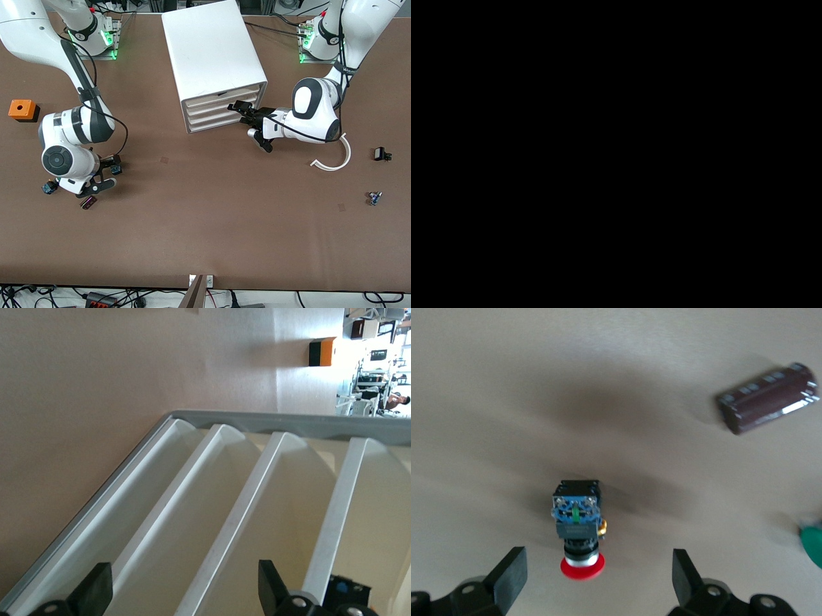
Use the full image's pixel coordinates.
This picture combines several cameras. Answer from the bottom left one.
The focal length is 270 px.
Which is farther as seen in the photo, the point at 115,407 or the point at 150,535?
the point at 115,407

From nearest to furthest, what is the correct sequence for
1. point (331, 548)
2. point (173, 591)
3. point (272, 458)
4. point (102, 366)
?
1. point (331, 548)
2. point (173, 591)
3. point (272, 458)
4. point (102, 366)

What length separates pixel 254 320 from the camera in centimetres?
49.8

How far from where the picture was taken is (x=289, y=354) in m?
0.684

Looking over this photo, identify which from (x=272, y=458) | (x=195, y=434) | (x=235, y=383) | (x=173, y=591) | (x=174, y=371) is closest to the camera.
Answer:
(x=173, y=591)

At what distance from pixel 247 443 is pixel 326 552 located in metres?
0.141

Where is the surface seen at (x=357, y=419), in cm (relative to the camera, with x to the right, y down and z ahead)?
(12.6, -3.5, 22.1)

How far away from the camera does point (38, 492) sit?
0.733ft

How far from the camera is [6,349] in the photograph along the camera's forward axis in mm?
192

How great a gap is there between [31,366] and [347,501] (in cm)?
25.4

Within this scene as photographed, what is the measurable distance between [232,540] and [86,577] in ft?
0.328

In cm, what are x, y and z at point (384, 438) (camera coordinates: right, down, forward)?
(14.5, -1.9, 21.5)

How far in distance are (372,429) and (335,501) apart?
8.0 centimetres

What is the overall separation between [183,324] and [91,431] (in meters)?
0.188

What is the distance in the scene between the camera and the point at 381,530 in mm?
255

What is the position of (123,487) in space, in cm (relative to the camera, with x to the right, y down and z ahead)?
(-8.4, 2.6, 27.3)

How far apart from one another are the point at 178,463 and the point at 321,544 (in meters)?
0.199

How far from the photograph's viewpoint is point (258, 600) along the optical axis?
0.194 m

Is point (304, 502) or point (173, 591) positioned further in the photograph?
point (304, 502)

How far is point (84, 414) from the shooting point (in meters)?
0.248

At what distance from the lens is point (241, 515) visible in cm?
20.3

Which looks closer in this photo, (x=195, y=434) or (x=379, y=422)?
(x=379, y=422)

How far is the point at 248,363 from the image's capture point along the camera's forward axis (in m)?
0.502
